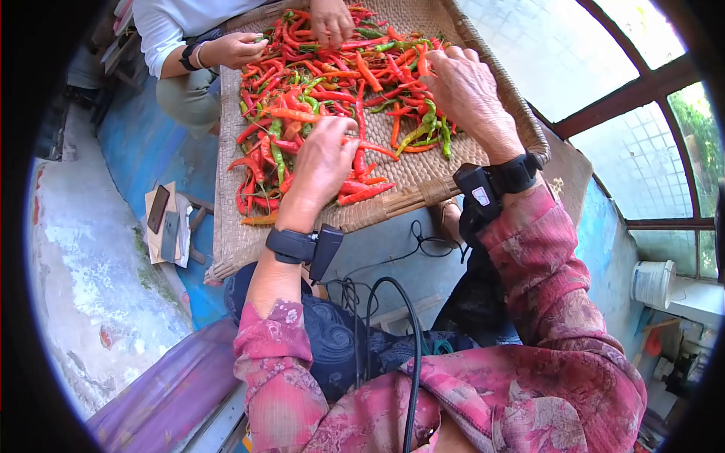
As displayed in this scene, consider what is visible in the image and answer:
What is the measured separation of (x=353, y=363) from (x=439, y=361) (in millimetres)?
151

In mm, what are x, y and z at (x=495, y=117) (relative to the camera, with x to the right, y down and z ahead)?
(120, -120, 201)

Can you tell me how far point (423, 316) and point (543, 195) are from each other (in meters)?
0.596

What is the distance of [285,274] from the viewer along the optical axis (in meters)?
0.241

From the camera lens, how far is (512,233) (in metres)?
0.243

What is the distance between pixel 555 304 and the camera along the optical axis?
0.187 m

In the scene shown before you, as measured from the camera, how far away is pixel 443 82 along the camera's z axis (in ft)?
0.690

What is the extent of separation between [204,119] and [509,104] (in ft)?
2.331

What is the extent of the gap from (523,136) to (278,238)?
1.352 ft

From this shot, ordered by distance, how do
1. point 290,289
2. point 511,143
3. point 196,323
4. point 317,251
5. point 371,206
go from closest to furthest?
point 511,143, point 290,289, point 317,251, point 371,206, point 196,323

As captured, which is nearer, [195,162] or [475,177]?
[475,177]

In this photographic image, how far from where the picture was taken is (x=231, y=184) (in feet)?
1.244

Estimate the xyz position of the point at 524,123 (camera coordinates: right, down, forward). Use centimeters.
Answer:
(24.3, -18.4, 30.8)

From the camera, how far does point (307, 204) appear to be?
0.238m

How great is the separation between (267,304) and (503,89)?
49.5cm

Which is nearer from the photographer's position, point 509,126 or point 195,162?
point 509,126

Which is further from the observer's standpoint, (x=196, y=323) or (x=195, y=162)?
(x=195, y=162)

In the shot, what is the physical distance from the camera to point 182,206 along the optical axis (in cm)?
53.8

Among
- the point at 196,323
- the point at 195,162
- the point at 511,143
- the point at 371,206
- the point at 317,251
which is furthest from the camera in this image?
the point at 195,162

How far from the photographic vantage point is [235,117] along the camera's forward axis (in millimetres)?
378

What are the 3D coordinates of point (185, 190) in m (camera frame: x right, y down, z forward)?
(-0.828, -0.175, 0.711)

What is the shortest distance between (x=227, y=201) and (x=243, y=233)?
76mm

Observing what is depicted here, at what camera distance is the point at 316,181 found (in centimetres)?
24.4
